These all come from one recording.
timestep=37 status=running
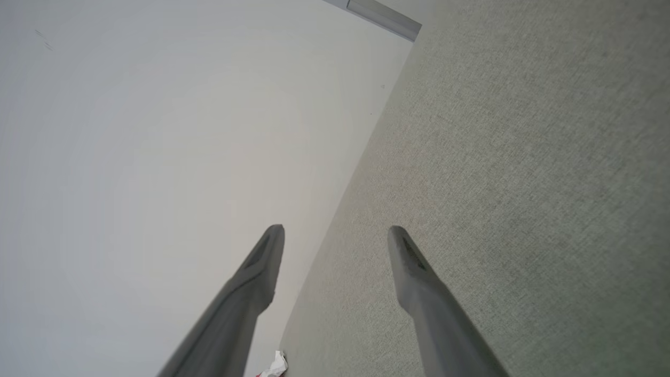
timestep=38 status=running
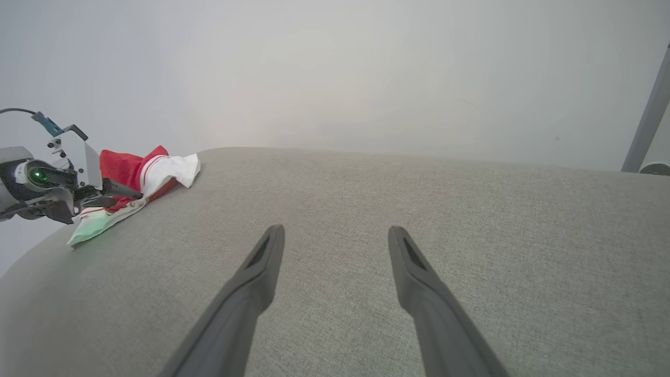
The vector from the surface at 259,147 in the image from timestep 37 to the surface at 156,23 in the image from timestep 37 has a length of 306 millimetres.
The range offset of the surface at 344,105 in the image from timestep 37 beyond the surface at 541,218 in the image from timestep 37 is 467 millimetres.
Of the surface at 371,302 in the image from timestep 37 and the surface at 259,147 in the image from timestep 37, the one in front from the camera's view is the surface at 371,302 in the image from timestep 37.
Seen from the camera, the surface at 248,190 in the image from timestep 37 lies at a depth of 661 millimetres.
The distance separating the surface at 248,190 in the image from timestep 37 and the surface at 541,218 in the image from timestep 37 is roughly 618 millimetres.
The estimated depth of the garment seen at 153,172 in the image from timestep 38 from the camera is 449 millimetres.
